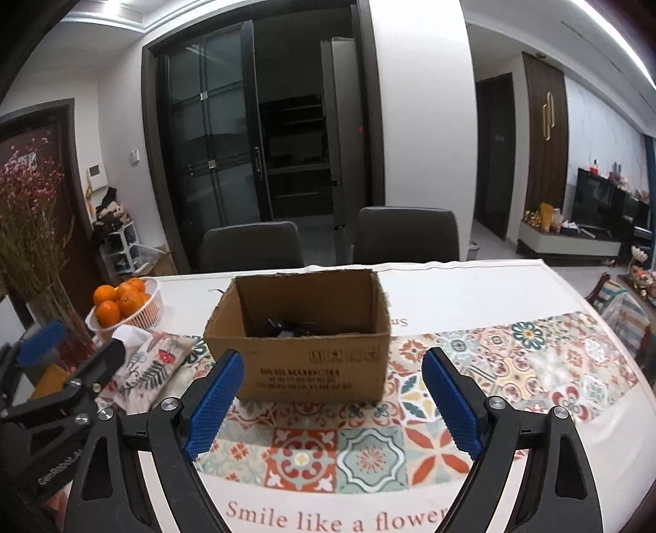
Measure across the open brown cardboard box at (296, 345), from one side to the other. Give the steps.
True size ≈ 19.8 cm
Edge pixels: (296, 273), (297, 403)
Size in pixels = √((297 − 296)² + (403 − 273)²) = 130 px
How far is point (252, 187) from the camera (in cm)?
148.7
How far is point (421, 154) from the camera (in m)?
1.233
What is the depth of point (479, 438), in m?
0.057
